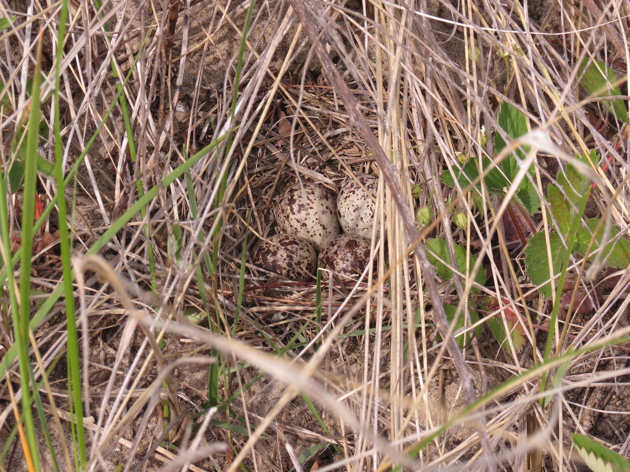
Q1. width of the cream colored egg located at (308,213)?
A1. Approximately 2.4 cm

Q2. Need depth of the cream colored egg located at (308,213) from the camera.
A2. Approximately 31.1 cm

